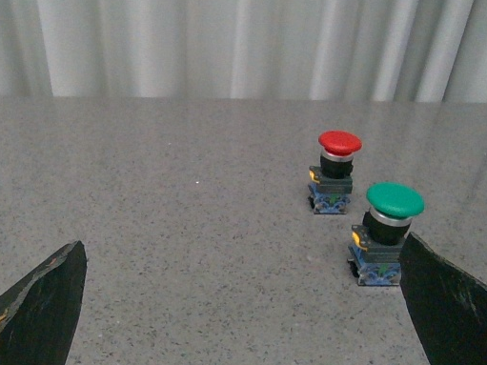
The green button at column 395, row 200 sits 20.6 cm from the gripper's fingertips.
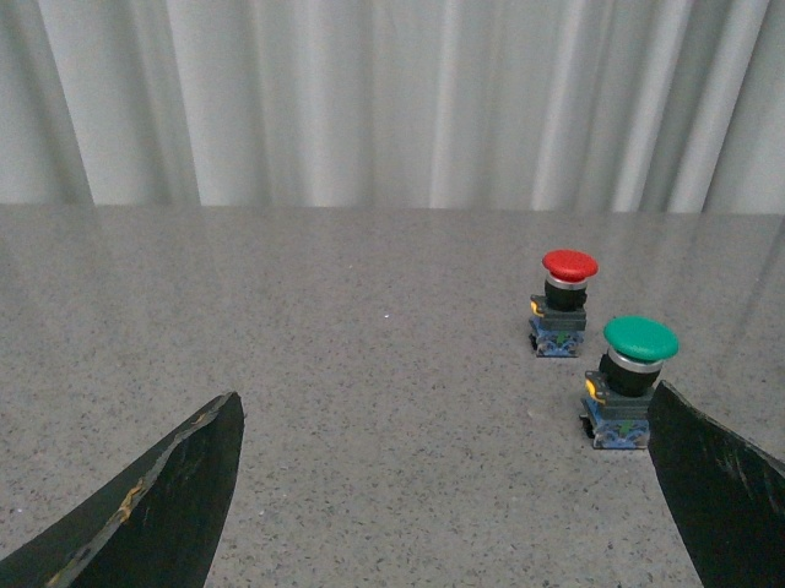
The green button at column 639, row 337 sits 20.7 cm from the gripper's fingertips.
